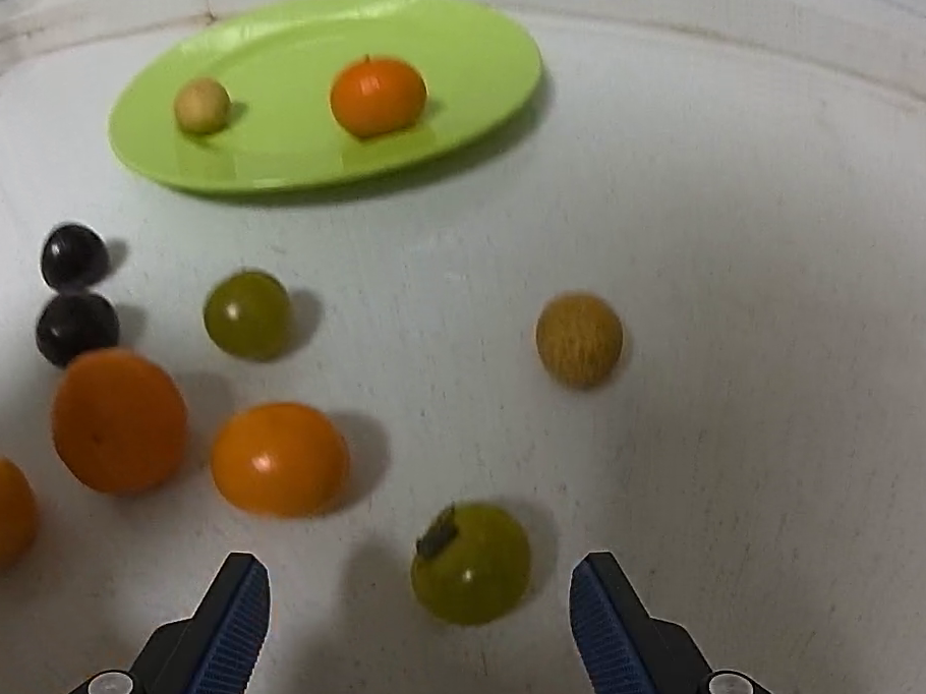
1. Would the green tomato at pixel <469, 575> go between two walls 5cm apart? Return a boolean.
true
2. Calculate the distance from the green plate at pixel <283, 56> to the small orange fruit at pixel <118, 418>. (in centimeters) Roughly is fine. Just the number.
26
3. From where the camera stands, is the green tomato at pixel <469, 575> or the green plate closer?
green tomato
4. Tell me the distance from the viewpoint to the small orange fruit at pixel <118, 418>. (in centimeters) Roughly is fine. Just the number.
15
